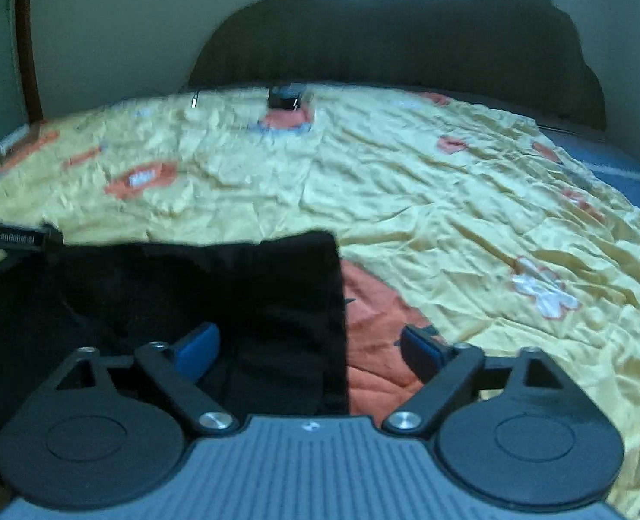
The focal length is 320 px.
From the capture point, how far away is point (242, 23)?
0.869 meters

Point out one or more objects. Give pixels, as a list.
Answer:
- pants (217, 287)

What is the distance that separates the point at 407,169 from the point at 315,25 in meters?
0.904

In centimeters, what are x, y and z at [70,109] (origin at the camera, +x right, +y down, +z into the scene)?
(-104.7, -62.5, 93.8)

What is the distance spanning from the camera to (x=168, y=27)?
844 mm

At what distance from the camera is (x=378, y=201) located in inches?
11.78

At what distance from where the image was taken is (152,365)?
74mm

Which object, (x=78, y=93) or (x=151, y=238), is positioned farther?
(x=78, y=93)

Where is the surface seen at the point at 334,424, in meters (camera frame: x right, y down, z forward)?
(0.003, 0.032, 0.057)

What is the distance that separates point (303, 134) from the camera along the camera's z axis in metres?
0.435

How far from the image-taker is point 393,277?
0.219m

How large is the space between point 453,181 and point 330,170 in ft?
0.471

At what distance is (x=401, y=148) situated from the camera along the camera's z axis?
1.347 ft

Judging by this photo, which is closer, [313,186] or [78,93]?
[313,186]

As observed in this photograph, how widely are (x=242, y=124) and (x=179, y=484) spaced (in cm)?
51.5

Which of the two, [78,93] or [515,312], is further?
[78,93]

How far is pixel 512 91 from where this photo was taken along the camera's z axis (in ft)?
3.620

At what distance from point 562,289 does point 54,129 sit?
1.021 m
